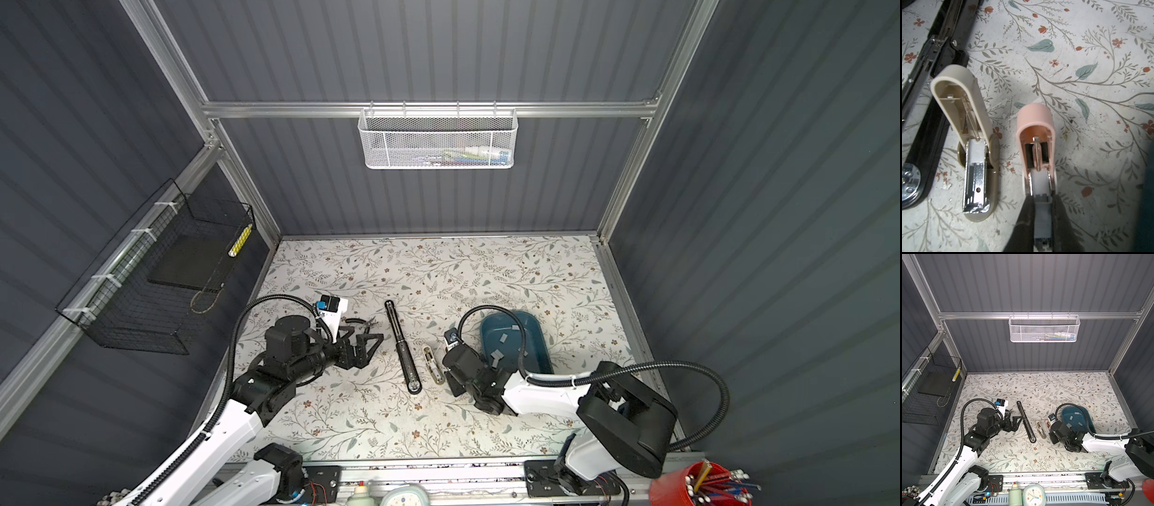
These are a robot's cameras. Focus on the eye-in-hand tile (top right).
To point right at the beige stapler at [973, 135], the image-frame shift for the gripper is up.
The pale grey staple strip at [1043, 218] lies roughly 0.022 m from the fingertips.
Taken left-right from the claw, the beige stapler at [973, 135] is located 0.055 m left.
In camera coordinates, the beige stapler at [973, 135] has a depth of 0.115 m.
